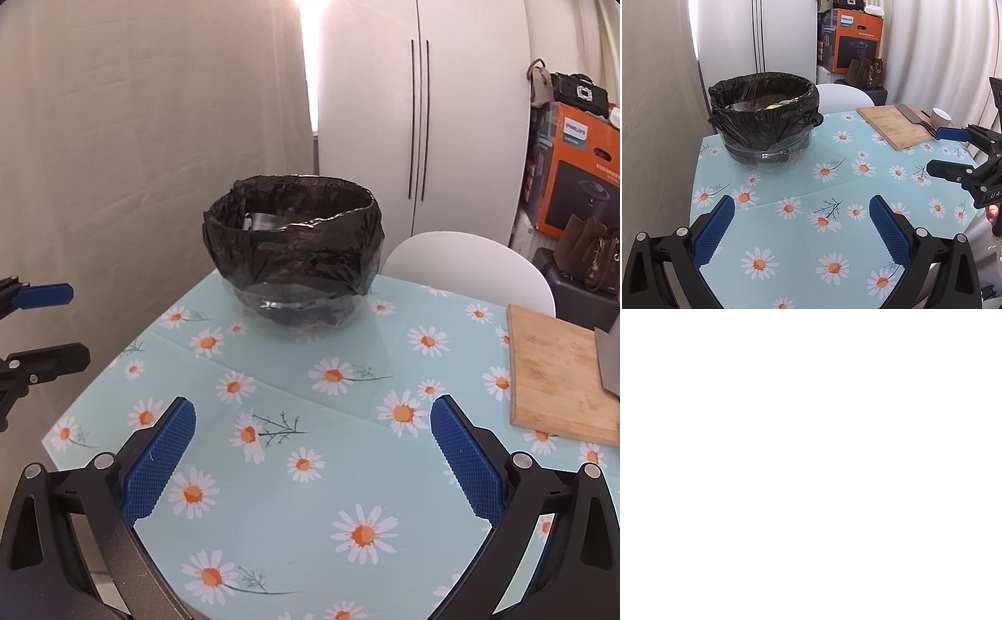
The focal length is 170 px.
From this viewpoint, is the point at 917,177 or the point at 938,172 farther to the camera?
the point at 917,177

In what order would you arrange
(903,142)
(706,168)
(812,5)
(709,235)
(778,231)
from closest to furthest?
(709,235), (778,231), (706,168), (903,142), (812,5)

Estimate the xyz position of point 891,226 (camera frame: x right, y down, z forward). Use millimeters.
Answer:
(46, 41, 82)

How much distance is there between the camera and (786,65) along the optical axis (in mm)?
1276

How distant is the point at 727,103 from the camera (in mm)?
384

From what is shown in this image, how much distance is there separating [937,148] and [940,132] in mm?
432

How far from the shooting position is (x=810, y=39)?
3.871 feet

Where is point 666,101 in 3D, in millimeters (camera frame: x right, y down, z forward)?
(-648, -233, 511)

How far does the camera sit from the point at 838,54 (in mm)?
1103

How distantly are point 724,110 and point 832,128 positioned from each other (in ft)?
1.224

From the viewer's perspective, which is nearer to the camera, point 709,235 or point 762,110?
point 709,235

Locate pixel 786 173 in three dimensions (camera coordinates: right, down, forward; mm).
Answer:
(-63, 47, 408)

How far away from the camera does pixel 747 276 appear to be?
22.4cm

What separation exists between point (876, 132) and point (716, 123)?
496mm

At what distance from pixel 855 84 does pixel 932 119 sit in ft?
2.303

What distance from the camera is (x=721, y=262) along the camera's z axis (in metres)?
0.232

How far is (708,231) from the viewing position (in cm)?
7.1

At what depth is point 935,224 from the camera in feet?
0.980

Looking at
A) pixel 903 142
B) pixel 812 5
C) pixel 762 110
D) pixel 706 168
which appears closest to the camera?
pixel 762 110

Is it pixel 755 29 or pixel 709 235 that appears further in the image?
pixel 755 29

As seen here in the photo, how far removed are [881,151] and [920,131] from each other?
23.7cm

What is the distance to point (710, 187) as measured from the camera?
357 mm

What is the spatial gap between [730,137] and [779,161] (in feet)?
0.423
